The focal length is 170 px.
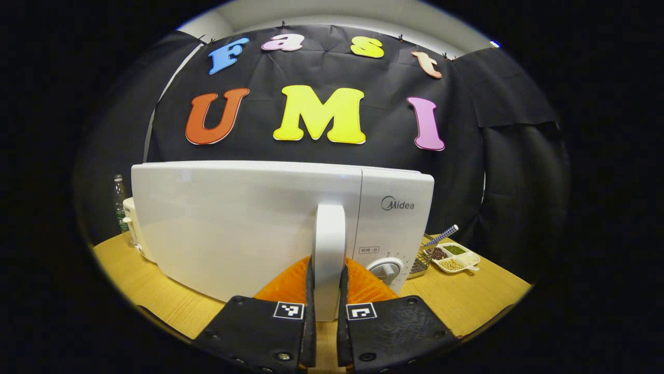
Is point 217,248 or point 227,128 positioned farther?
point 227,128

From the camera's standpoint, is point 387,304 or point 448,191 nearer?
point 387,304

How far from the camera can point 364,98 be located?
1.862 feet

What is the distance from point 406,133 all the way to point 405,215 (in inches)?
22.16

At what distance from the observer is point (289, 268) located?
0.112 meters

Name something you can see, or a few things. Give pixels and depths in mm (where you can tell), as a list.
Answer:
- upright door handle (330,244): 106 mm
- wooden table (467,295)

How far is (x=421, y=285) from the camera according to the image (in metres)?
0.238

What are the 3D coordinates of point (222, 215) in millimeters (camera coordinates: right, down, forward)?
(-94, 26, 123)

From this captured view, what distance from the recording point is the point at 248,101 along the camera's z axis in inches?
20.76

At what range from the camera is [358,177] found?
126 millimetres

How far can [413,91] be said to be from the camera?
56.6 centimetres

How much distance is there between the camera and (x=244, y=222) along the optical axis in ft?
0.410

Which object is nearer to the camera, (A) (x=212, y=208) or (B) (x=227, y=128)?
(A) (x=212, y=208)

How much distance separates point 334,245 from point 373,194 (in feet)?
0.179

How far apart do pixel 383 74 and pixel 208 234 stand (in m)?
0.873

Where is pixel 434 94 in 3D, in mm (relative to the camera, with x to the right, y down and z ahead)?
(514, -526, 561)

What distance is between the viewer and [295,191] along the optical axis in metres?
0.125

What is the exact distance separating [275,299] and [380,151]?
0.586 meters
